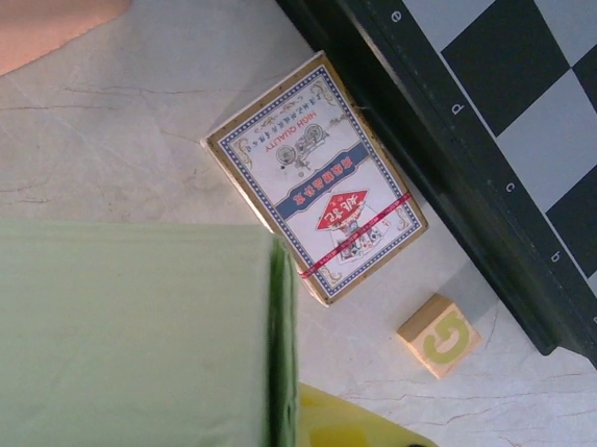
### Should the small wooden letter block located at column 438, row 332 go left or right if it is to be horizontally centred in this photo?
Left.

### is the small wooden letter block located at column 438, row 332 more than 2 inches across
No.

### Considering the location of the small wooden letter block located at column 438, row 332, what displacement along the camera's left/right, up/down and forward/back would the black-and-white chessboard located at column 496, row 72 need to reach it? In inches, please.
0.0 inches to the left / 4.2 inches down / 1.9 inches forward.

